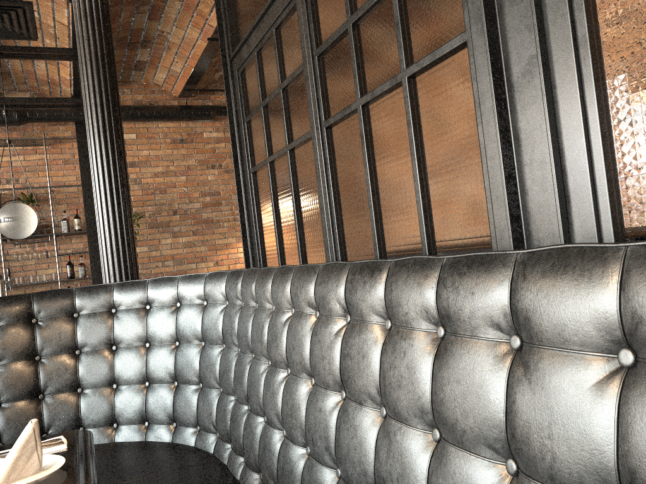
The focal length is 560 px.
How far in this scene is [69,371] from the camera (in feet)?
8.43

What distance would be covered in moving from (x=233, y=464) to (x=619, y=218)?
4.89 feet

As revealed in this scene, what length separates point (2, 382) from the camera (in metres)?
2.48

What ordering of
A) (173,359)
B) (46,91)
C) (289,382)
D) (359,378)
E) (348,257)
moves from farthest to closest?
(46,91) → (173,359) → (348,257) → (289,382) → (359,378)

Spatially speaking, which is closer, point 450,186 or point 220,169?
point 450,186

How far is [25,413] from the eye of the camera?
8.14 ft

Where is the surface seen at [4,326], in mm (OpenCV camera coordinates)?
(-1452, 386, 2547)

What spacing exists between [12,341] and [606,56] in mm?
2566

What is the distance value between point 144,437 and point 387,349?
5.86 ft

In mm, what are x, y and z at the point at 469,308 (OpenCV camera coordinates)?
(230, 104, 876)

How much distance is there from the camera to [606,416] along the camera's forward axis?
2.10 ft

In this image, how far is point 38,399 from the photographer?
2529 mm

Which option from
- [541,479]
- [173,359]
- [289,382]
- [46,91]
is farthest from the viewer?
[46,91]

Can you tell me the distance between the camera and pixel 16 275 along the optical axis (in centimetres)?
685

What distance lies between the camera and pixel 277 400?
1628 millimetres

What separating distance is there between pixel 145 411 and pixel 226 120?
5.70 metres

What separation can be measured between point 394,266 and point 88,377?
1.98 metres

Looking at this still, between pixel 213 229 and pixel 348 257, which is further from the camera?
pixel 213 229

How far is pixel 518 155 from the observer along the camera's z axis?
1370mm

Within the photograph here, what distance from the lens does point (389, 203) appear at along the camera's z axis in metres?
1.96

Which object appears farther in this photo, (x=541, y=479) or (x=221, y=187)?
(x=221, y=187)

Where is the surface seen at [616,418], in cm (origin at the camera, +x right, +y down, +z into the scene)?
(33, 20, 63)

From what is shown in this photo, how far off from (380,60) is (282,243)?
1.32 m
